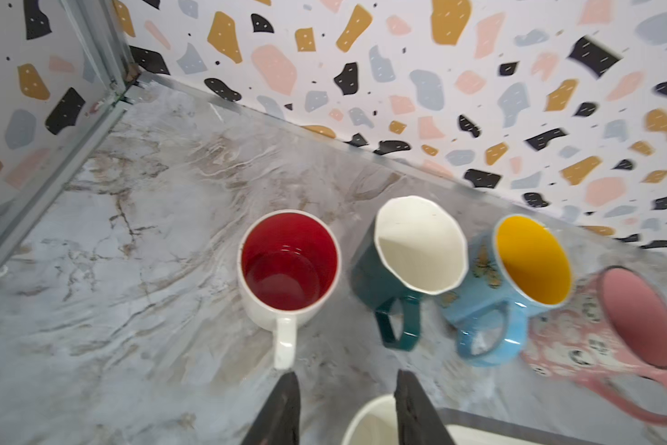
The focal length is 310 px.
Q: Taking horizontal pixel position as a number rising toward the right, does the pink mug near (612, 334) score higher than the white mug near (287, 251)?
A: yes
Q: With pixel columns counted from the left edge, is the pink mug near (612, 334)'s column minus the centre column negative or positive?
A: positive
